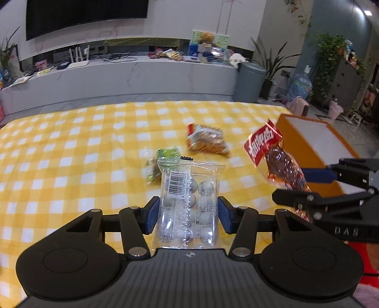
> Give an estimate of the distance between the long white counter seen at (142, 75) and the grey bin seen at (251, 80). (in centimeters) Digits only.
95.0
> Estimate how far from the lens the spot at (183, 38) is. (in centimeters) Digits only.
140.0
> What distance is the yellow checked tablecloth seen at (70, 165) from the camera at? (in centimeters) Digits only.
30.4
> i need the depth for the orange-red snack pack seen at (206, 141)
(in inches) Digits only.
14.3
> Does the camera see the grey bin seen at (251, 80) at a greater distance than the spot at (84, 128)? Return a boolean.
True
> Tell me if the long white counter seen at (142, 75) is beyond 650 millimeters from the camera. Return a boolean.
True
